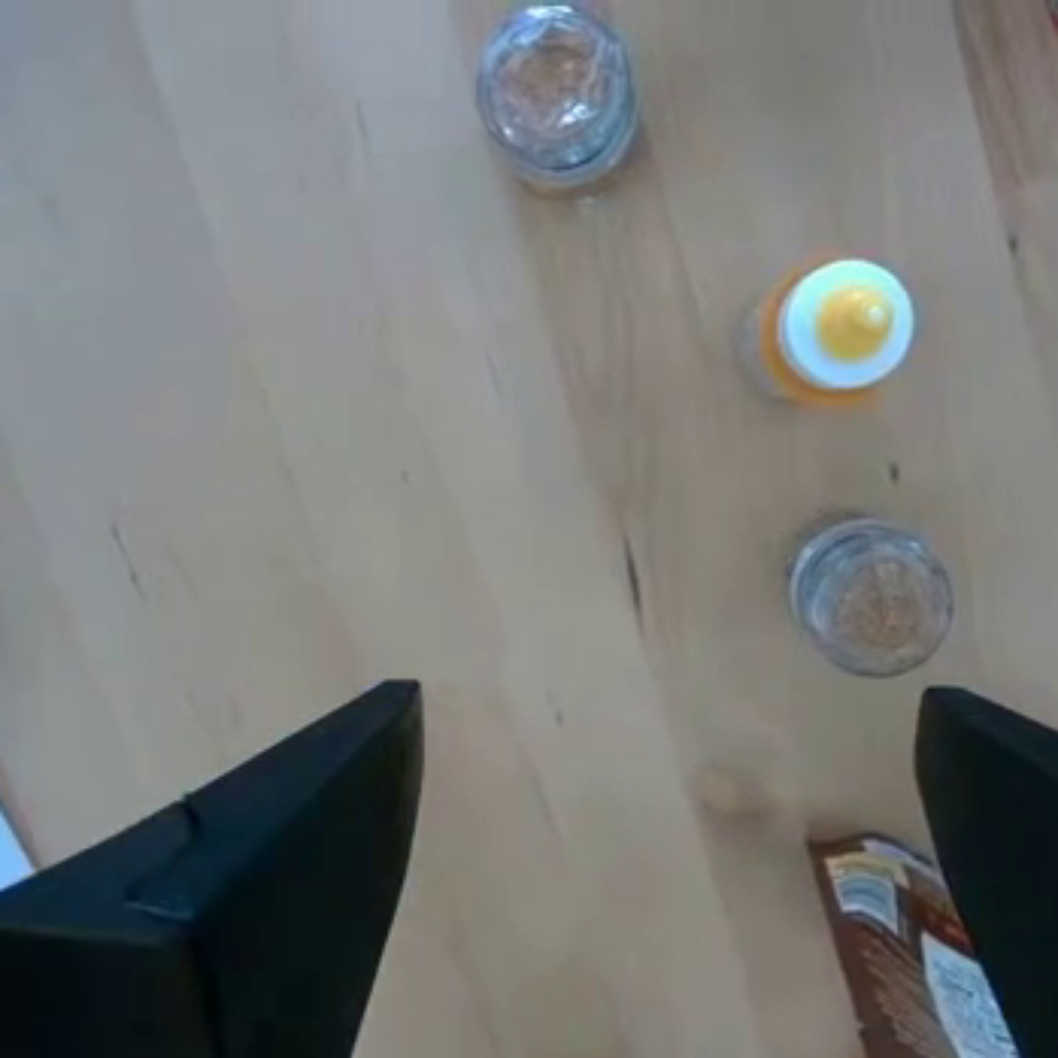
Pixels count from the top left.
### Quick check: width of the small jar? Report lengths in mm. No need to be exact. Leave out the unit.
40

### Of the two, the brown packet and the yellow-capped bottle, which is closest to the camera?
yellow-capped bottle

